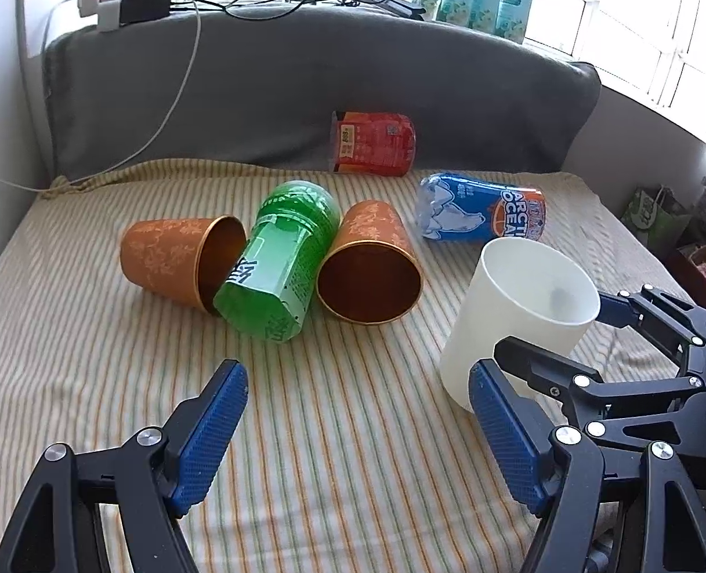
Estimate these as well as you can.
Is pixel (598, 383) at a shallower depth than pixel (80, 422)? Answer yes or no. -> yes
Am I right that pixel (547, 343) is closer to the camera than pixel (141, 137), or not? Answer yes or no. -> yes
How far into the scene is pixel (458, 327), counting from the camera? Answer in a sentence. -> The depth is 20.1 cm.
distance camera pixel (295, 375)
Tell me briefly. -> Roughly 22.6 cm.
